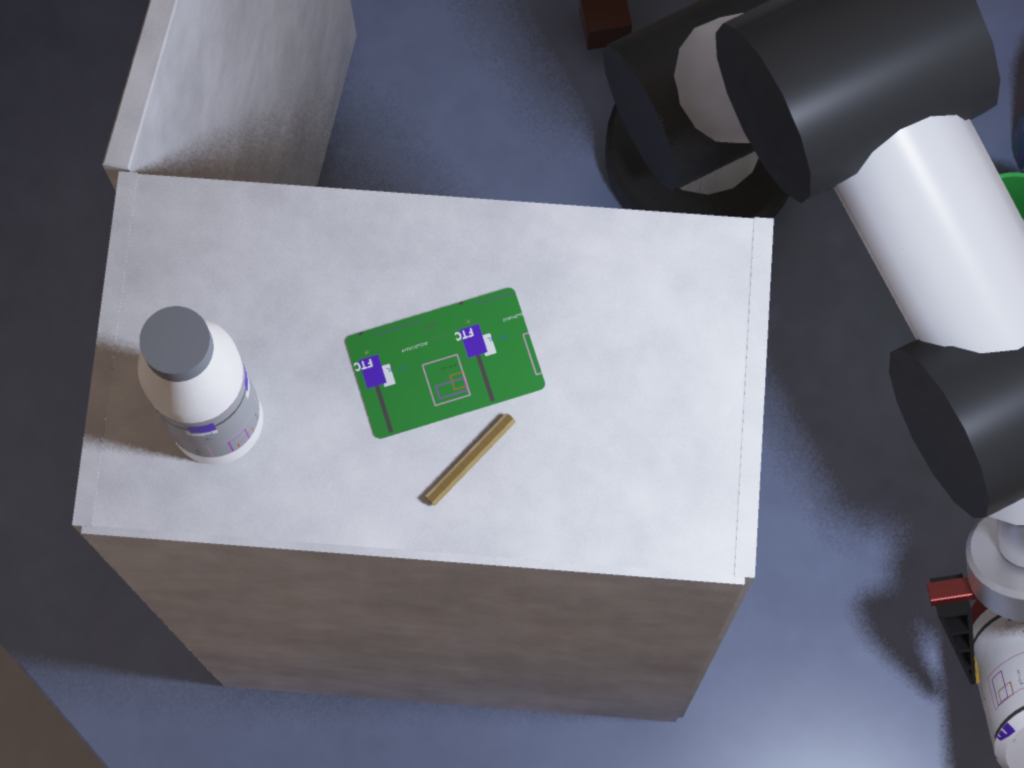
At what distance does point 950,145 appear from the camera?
1.26 meters

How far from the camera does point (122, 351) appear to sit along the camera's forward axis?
3.678 ft

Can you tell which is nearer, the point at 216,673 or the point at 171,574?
the point at 171,574

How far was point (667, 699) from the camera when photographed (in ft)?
4.90

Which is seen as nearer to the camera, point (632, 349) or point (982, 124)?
point (632, 349)

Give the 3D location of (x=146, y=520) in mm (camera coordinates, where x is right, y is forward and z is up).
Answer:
(-174, 1099, -65)

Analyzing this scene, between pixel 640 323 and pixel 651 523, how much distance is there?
0.325 ft

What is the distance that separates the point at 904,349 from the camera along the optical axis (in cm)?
130.5

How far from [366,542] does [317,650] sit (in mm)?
328

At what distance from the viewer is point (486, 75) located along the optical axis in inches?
68.10

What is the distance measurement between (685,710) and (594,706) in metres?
0.06

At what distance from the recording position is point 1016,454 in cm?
127.3

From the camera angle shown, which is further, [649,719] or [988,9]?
[988,9]

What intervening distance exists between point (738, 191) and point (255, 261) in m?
0.61

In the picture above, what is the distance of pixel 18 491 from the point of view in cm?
164.9

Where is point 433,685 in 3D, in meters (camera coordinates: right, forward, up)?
(-0.052, 1.519, -0.198)

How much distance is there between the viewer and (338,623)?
1300mm
